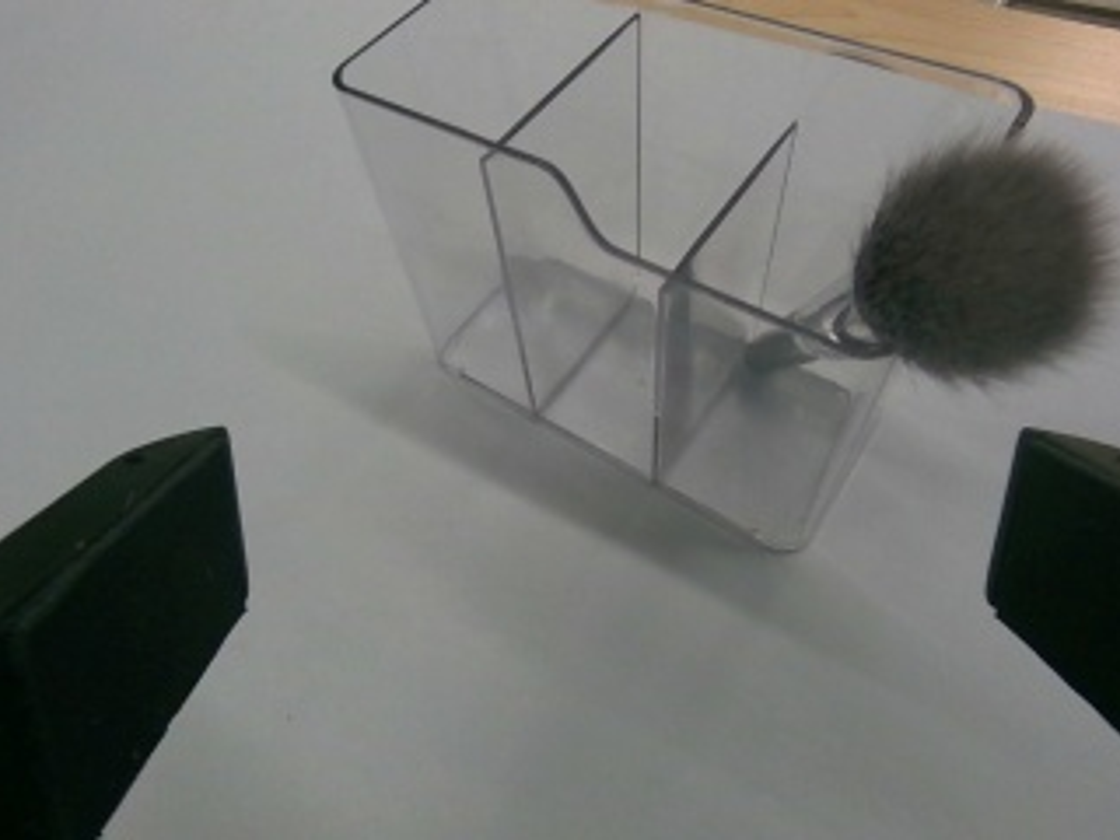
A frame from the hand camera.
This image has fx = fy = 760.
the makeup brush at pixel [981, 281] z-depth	3.3 inches.
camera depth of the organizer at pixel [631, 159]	8.0 inches.
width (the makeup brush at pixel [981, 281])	1.0 inches.
